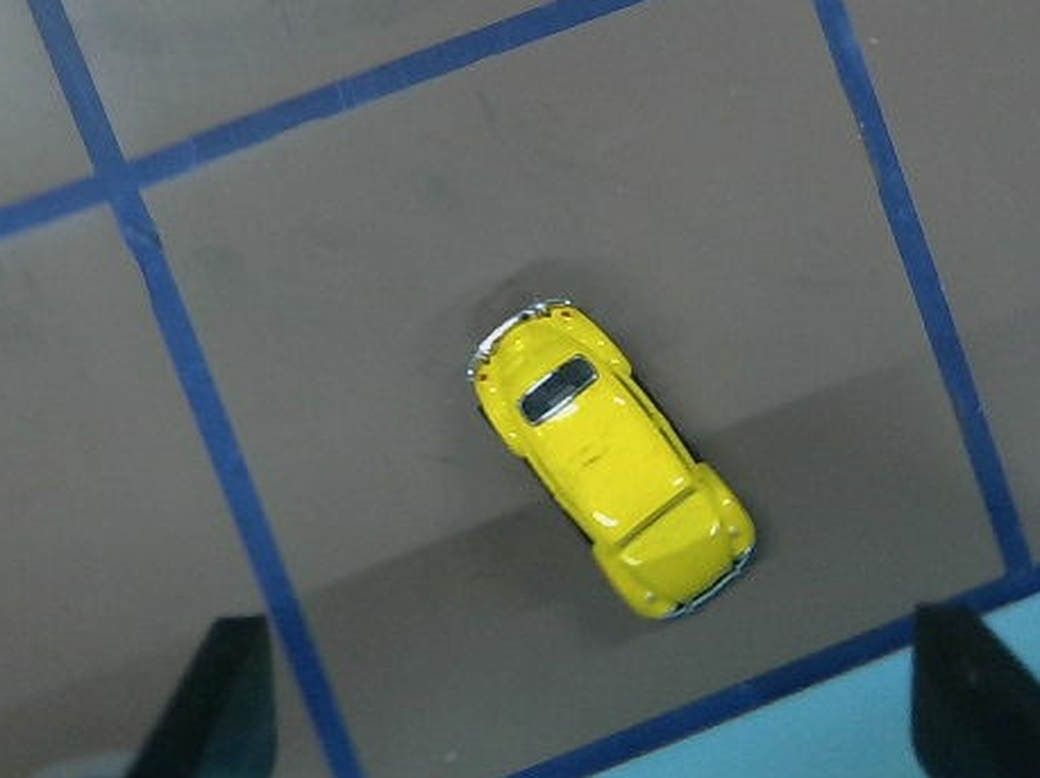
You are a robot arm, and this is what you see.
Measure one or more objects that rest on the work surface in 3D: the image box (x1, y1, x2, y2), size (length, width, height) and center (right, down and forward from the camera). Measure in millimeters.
- yellow toy car: [468, 299, 756, 619]; [108, 47, 32]; [29, 22, 345] mm

